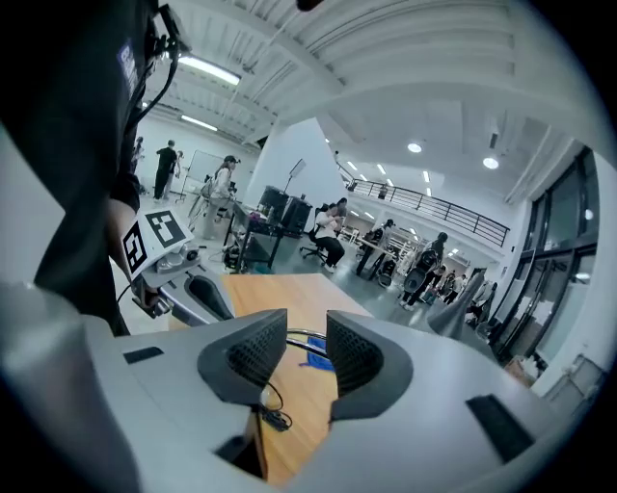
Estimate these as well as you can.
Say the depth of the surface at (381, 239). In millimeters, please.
3299 mm

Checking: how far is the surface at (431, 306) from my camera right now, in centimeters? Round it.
284 cm

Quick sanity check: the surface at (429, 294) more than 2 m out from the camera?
yes

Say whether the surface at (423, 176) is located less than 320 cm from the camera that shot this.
no

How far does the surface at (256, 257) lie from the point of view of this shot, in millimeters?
2035 mm

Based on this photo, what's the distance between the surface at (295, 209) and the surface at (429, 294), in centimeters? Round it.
410 cm

